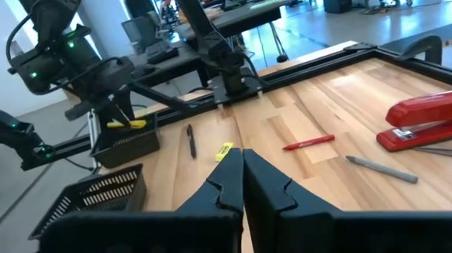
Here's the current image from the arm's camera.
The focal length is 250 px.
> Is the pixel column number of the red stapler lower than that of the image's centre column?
no
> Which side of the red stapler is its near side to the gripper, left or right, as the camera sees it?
left
